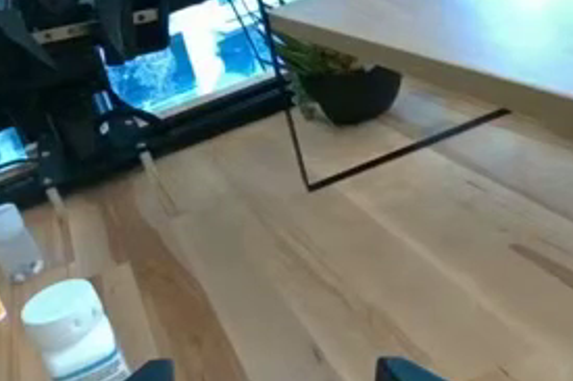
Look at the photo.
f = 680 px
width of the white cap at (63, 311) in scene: 0.039 m.
